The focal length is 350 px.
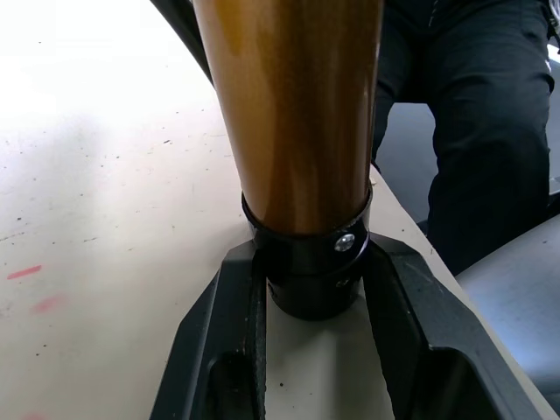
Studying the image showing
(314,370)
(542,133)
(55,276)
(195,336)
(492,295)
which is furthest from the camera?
(542,133)

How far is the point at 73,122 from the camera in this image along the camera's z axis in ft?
0.542

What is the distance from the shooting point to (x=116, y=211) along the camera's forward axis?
0.413 ft

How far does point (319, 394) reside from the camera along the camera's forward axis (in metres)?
0.084

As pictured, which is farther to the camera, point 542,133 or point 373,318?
point 542,133

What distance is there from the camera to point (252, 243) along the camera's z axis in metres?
0.084

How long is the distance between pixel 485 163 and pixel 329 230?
0.489 m

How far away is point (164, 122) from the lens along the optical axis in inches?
6.28

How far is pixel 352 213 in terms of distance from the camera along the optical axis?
7.5 cm

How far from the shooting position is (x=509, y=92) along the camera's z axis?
1.584 feet

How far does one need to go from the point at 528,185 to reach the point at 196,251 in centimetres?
49.6

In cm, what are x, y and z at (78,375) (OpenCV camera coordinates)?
(-5.3, 4.4, 8.9)

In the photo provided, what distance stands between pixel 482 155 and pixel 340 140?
501 mm

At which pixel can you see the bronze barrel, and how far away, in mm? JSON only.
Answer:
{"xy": [292, 114], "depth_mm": 56}

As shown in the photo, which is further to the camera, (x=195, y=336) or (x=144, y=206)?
(x=144, y=206)

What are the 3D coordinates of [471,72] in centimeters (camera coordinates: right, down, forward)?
(28.5, -20.6, 51.7)

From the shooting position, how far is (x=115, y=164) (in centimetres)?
14.3

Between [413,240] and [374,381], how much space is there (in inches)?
1.74
